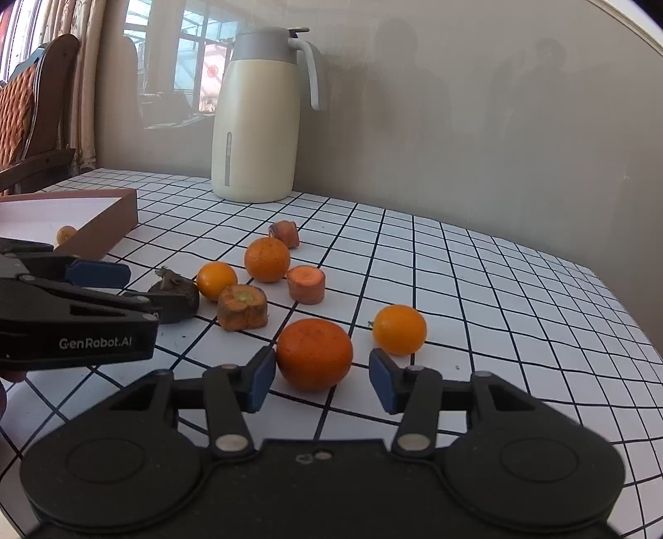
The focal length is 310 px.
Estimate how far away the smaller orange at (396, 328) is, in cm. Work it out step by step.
True span ≈ 3.7 cm
Endpoints: (375, 317), (424, 343)
Apparent span = √((424 − 375)² + (343 − 317)²) = 55 px
Depth = focal length × true span ÷ apparent span = 310 × 3.7 ÷ 55 = 20.9 cm
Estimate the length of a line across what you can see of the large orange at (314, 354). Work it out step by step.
True span ≈ 3.7 cm
Endpoints: (314, 318), (314, 392)
Apparent span = 392 − 318 = 74 px
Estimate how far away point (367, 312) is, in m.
0.25
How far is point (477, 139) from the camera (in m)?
0.43
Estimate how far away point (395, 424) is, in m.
0.16
